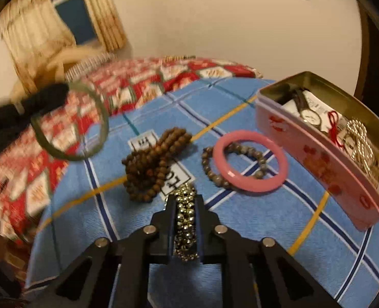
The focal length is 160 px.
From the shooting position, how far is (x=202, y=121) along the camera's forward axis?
0.663 ft

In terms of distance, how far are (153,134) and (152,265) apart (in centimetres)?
15.0

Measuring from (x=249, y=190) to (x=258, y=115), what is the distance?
0.093 m

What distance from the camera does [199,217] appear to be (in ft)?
0.297

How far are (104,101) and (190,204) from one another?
0.336 meters

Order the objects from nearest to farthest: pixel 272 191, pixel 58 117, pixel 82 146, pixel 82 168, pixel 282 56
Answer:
1. pixel 272 191
2. pixel 82 168
3. pixel 82 146
4. pixel 58 117
5. pixel 282 56

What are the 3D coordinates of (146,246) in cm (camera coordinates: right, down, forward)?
(-2.1, 4.5, 6.4)

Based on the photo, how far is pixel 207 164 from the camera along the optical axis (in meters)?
0.148

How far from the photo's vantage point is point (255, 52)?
1037 mm

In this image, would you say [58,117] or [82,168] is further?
[58,117]

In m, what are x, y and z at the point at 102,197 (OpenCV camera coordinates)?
(-0.089, 0.044, 0.140)

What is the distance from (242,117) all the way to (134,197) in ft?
0.532

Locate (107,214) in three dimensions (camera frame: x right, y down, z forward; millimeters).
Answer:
(-78, 58, 128)

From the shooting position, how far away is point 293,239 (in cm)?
9.0

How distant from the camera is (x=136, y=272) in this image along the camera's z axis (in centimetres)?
4.5

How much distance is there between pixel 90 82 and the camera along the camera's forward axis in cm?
74.9

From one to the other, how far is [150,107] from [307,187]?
23.5 centimetres

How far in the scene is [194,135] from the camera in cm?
18.7

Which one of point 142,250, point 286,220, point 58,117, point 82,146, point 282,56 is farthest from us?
point 282,56

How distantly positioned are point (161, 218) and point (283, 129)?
0.469 feet

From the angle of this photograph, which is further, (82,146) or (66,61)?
(66,61)

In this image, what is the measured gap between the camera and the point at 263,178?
13.4 centimetres

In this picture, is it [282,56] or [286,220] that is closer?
[286,220]
